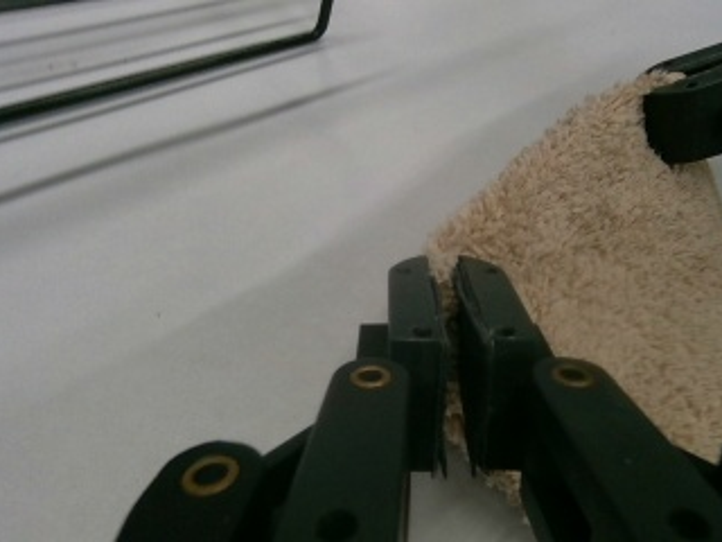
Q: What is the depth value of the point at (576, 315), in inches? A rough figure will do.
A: 5 inches
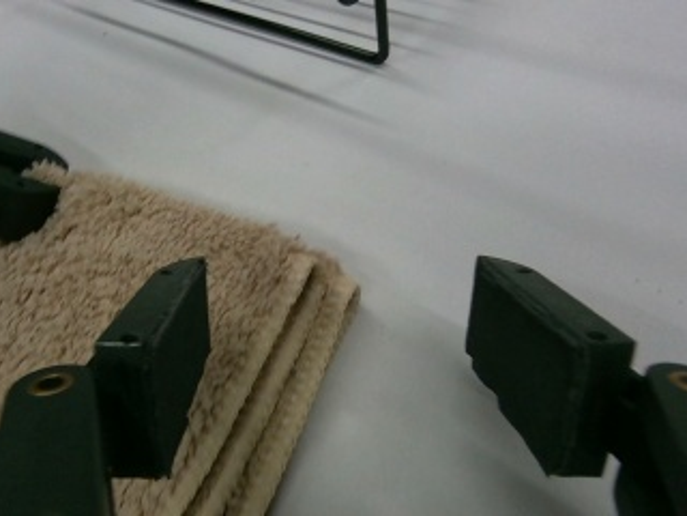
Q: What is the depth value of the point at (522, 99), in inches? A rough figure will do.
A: 7 inches
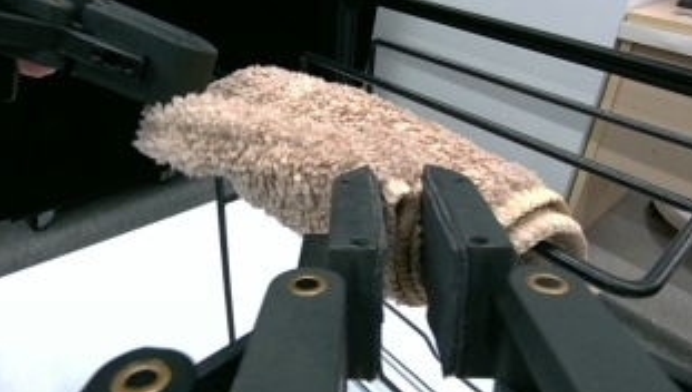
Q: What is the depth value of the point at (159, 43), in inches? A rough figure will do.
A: 6 inches
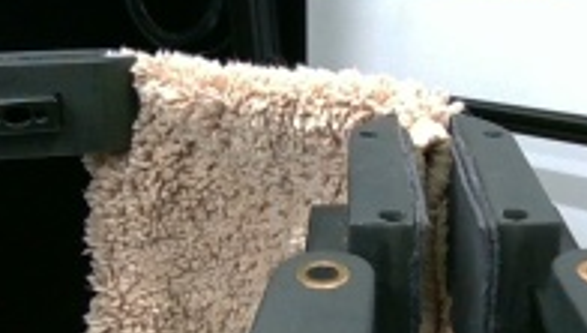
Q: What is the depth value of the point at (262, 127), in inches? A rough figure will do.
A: 7 inches
